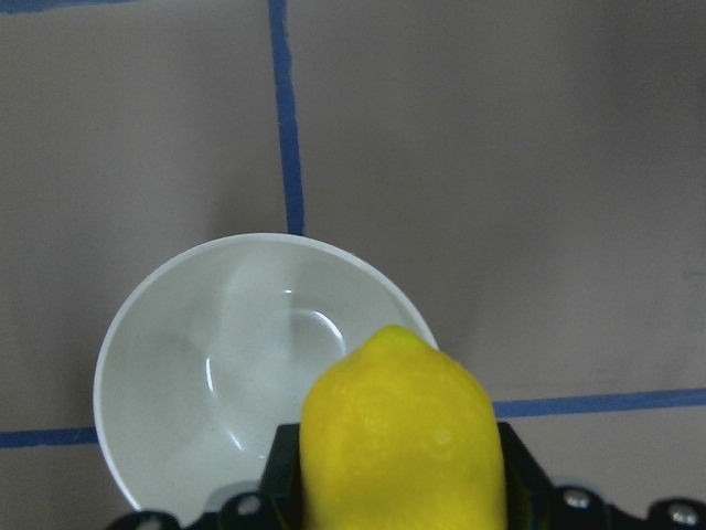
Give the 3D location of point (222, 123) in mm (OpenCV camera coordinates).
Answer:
(-71, -75, 273)

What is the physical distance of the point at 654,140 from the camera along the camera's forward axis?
0.871 feet

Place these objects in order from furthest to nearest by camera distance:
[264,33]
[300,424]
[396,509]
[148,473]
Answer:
[264,33] > [148,473] > [300,424] > [396,509]

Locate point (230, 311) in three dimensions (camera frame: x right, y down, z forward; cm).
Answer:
(-6.8, 2.5, 27.7)

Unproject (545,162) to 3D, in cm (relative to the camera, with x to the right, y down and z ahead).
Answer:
(10.0, -5.4, 26.9)

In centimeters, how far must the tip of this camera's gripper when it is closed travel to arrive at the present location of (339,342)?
12.2

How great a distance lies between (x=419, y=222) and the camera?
10.83 inches

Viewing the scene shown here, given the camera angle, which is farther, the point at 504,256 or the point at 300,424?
the point at 504,256

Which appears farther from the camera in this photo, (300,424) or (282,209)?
(282,209)

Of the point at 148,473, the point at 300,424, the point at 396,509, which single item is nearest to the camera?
the point at 396,509

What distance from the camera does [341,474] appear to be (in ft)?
0.399

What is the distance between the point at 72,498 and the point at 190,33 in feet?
0.900

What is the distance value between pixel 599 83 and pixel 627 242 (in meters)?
0.084

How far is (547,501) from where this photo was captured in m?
0.110

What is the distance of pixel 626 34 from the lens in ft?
0.852

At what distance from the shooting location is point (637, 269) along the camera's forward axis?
27.4 cm

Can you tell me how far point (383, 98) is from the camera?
268 mm

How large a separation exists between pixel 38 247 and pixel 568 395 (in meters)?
0.305

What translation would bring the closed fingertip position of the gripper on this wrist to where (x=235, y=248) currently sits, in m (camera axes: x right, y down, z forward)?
(-0.063, -0.064, 0.058)

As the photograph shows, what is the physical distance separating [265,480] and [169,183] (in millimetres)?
199

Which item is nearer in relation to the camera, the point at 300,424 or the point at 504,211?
the point at 300,424

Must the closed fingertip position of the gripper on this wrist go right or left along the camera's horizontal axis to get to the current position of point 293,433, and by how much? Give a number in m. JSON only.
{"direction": "left", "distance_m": 0.029}

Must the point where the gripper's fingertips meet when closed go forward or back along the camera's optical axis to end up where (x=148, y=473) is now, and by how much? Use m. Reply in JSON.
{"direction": "forward", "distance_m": 0.073}

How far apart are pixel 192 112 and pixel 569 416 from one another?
26.4 centimetres

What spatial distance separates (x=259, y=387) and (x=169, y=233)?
0.098m

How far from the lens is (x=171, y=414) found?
25.6 cm

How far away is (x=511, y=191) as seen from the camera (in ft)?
0.890
